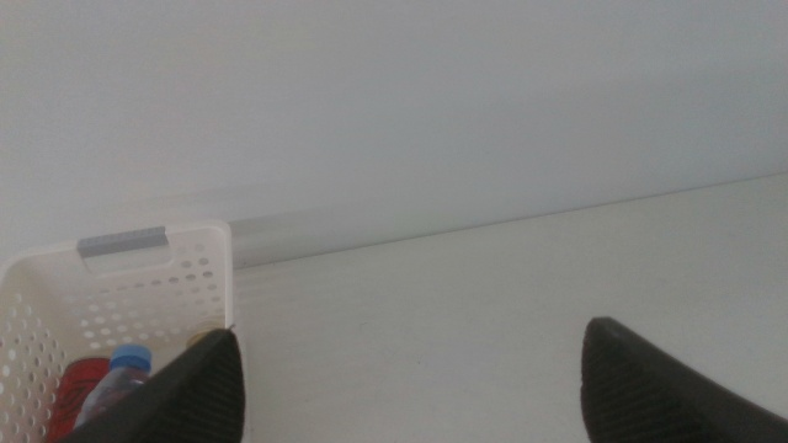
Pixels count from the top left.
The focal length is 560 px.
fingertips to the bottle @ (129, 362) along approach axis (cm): 29
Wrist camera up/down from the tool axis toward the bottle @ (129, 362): down
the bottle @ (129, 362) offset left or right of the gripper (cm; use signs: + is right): -22
